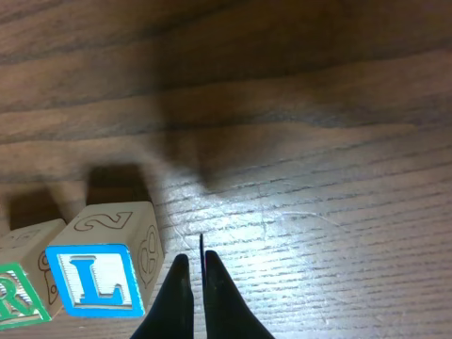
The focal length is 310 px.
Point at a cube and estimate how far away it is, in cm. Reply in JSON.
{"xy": [104, 252], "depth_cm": 9.8}
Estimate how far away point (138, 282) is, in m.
0.102
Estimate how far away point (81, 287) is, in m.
0.104
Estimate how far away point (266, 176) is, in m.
0.112
